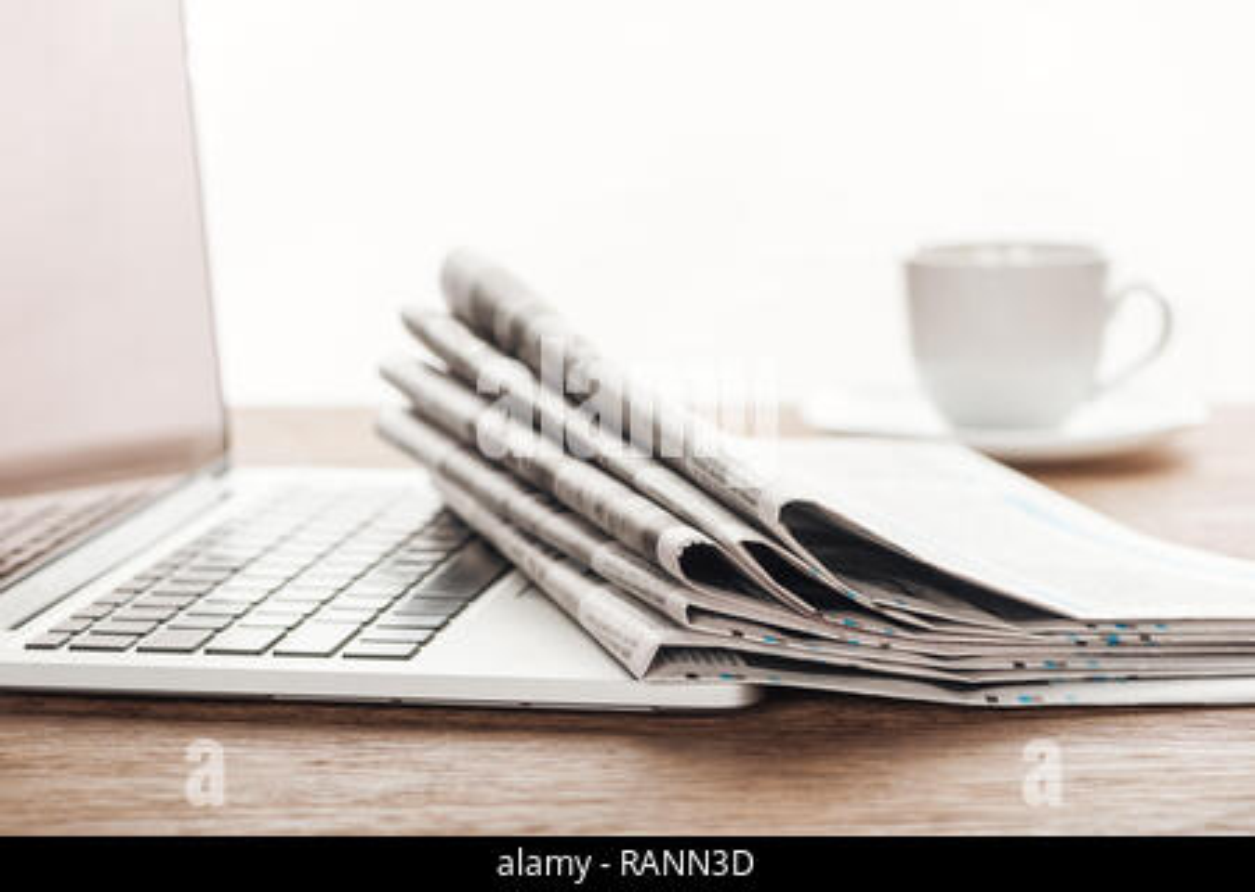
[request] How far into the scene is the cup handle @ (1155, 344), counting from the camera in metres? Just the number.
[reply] 0.936
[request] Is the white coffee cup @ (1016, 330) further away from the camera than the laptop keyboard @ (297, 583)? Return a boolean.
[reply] true
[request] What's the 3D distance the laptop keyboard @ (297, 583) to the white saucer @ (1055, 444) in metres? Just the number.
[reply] 0.322
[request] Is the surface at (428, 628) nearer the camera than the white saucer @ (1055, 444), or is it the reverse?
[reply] surface at (428, 628)
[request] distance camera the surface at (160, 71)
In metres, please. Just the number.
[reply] 0.803
